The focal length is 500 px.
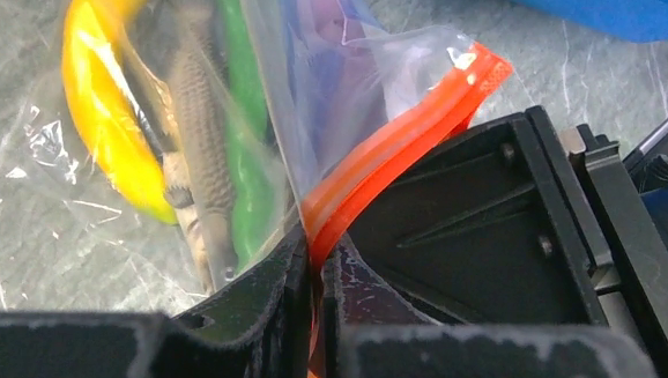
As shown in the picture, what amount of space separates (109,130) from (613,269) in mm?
266

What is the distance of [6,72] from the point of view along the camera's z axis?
29.1 centimetres

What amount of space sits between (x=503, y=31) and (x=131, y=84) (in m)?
0.316

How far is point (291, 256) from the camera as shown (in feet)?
0.363

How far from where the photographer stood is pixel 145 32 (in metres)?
0.312

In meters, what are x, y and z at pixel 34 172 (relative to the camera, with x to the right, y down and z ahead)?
(-0.179, -0.010, 0.298)

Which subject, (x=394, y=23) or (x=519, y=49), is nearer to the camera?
(x=394, y=23)

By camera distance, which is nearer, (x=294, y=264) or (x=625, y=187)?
(x=294, y=264)

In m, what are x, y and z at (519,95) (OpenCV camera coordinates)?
(0.168, -0.085, 0.446)

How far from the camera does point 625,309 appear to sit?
13.7 centimetres

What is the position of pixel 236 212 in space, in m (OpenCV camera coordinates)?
(-0.058, 0.014, 0.299)

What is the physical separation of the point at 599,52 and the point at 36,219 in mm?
505

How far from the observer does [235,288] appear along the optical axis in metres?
0.093

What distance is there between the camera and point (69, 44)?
0.285 meters

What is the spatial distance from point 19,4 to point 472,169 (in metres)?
0.288

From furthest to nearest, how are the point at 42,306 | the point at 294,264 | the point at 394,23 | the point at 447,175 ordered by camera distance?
the point at 394,23 > the point at 42,306 > the point at 447,175 > the point at 294,264

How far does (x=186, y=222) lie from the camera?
309mm

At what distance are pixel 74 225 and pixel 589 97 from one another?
459mm

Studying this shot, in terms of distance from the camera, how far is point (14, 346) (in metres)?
0.034

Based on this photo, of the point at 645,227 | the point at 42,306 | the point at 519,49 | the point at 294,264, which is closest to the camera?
the point at 294,264

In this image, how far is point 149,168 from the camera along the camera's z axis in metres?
0.300

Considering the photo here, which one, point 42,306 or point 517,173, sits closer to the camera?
point 517,173

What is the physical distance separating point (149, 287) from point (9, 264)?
8.0 cm
